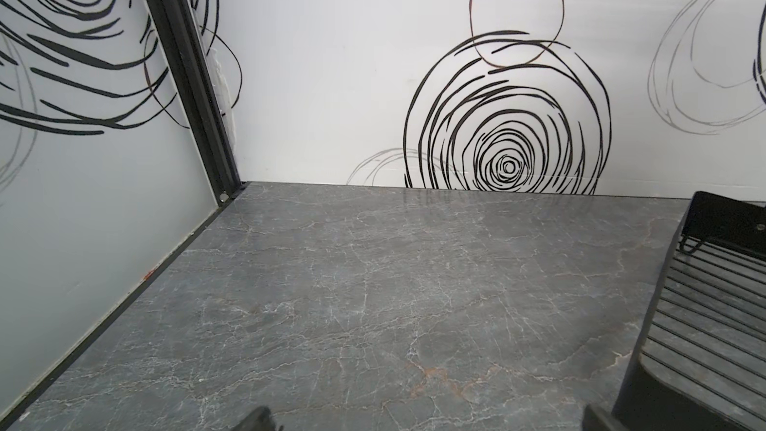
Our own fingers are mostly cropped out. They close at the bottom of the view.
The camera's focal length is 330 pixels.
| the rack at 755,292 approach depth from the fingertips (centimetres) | 19.0 |
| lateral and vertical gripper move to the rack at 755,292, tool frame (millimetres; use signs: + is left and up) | (-310, -99) |
